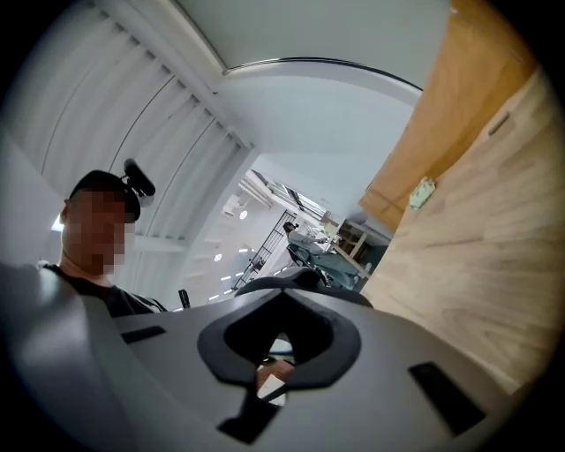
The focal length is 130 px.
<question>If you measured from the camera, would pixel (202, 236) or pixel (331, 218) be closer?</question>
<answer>pixel (331, 218)</answer>
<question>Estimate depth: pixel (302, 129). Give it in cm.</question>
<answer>98</answer>
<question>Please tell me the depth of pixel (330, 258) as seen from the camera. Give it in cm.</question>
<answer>171</answer>
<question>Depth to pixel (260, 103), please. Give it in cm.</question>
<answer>93</answer>
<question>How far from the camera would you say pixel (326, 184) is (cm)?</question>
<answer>162</answer>
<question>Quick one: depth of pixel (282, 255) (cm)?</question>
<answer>563</answer>
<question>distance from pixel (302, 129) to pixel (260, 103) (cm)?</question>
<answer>44</answer>
